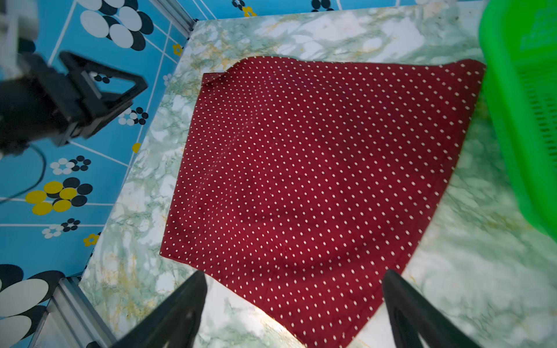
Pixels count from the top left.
up-down alignment to the bright green perforated plastic basket at x=513, y=120, tool frame:
51 millimetres up
lens-to-bright green perforated plastic basket at x=513, y=120 distance:
162 millimetres
